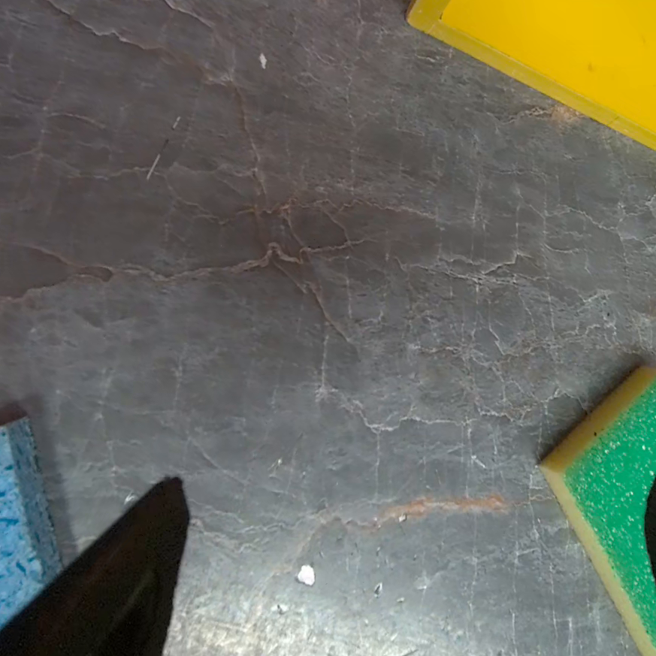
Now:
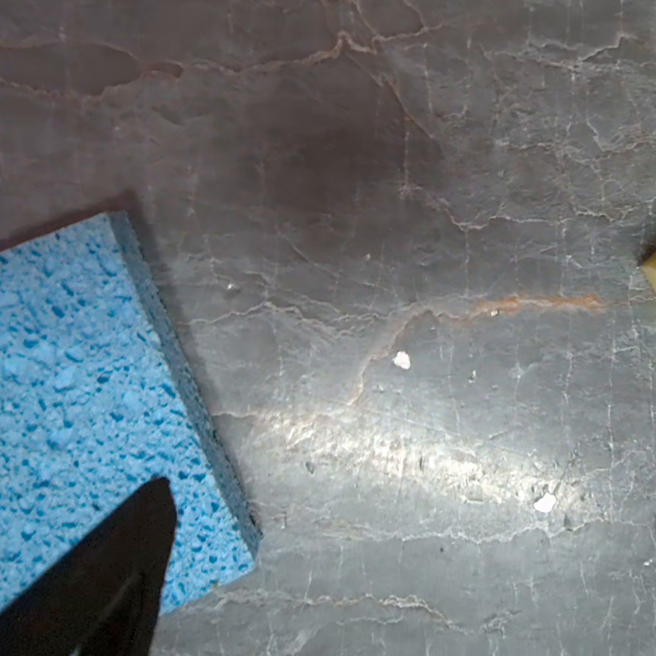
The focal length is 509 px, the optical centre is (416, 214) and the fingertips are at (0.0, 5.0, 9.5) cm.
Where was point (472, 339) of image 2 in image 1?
[379, 547]
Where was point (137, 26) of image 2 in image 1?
[73, 232]
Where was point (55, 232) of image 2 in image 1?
out of view
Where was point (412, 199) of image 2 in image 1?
[327, 401]
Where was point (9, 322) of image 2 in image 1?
out of view
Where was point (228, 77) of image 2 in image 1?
[157, 281]
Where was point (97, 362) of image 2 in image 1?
out of view
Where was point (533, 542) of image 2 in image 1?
out of view
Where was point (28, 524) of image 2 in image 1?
out of view
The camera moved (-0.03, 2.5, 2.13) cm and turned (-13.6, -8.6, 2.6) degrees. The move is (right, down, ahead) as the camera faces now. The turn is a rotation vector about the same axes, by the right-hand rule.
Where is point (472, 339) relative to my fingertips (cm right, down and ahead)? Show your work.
Match in image 1: (379, 547)
Lens distortion: small, but non-square pixels can throw off triangulation
Depth ≈ 19.1 cm
Right of the camera ≈ 2.1 cm
Down from the camera ≈ 4.4 cm
Offset = (right, down, depth) − fingertips = (2.1, 4.4, 19.1) − (0.0, 5.0, 9.5) = (2.1, -0.6, 9.6) cm
Between the fingers? no
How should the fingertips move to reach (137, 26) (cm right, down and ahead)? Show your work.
Match in image 1: (73, 232)
Lens distortion: small, but non-square pixels can throw off triangulation
Depth ≈ 16.7 cm
Right of the camera ≈ -9.2 cm
Down from the camera ≈ -5.8 cm
Offset = (right, down, depth) − fingertips = (-9.2, -5.8, 16.7) − (0.0, 5.0, 9.5) = (-9.2, -10.8, 7.2) cm
Between the fingers? no
